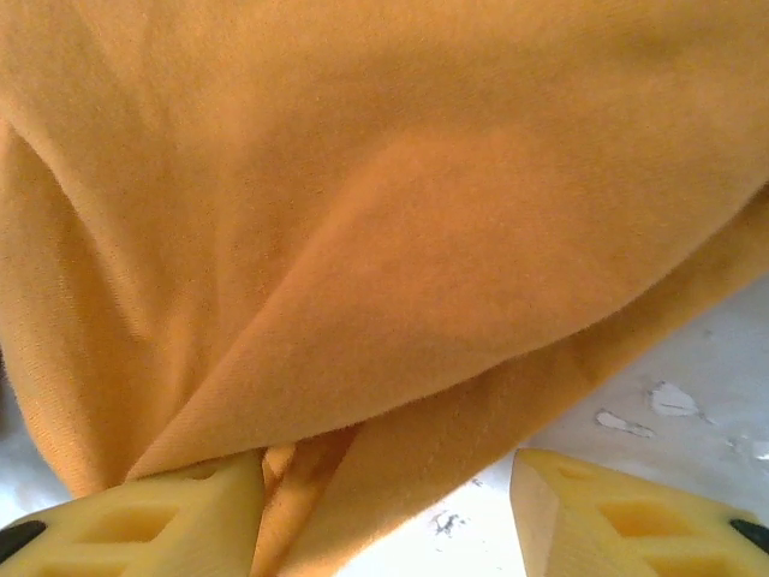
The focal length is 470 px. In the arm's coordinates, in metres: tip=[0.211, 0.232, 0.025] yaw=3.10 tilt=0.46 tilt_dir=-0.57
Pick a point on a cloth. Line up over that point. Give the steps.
Cloth: pixel (362, 241)
Going straight down, the gripper lands at: (387, 472)
Offset right in the image ≈ -0.003 m
Offset up in the image ≈ 0.046 m
Image right, in the arm's axes = (cos(yaw), sin(yaw)) = (cos(3.10), sin(3.10)) = (-0.999, 0.042)
Image up, in the arm's axes = (-sin(yaw), cos(yaw)) = (-0.042, -0.999)
Move = offset right × image right + offset up × image up = -0.003 × (-0.999, 0.042) + 0.046 × (-0.042, -0.999) = (0.001, -0.046) m
Goal = tip + move = (0.211, 0.232) + (0.001, -0.046) = (0.212, 0.186) m
Length of the move = √(0.001² + (-0.046)²) = 0.046 m
Already lined up (within 0.02 m)? 0.046 ≥ 0.02, so no
